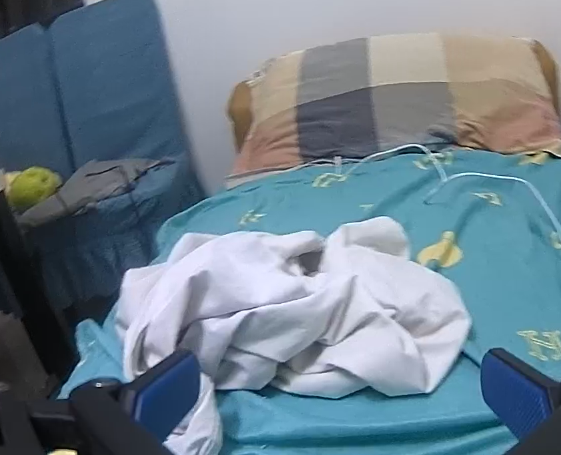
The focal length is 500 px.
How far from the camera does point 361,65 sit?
1.065 meters

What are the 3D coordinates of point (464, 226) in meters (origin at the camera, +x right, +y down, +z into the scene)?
(0.239, -0.002, 0.618)

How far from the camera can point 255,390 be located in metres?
0.404

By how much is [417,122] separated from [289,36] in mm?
489

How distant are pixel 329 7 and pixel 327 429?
1.142 m

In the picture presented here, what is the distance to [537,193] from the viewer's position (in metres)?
0.678

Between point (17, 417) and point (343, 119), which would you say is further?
point (343, 119)

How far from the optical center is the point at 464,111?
0.951 metres

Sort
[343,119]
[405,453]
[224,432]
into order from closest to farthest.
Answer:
1. [405,453]
2. [224,432]
3. [343,119]

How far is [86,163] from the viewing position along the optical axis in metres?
1.403

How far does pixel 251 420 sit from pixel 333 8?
44.21 inches

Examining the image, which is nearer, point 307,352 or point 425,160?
point 307,352

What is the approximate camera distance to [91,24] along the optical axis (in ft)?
4.245

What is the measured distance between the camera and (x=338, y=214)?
29.11 inches

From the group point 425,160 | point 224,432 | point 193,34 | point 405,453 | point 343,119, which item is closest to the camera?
point 405,453

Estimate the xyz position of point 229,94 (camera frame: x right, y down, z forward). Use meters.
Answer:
(-0.147, -0.372, 1.363)

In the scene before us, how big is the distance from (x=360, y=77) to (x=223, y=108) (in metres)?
0.473

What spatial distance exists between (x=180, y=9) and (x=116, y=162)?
1.522ft

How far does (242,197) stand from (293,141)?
0.714ft

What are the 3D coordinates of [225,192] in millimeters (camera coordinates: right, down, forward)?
(-105, -66, 938)

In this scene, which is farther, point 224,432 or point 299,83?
point 299,83

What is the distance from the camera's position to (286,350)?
1.254 ft

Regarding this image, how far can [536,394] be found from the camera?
91 millimetres
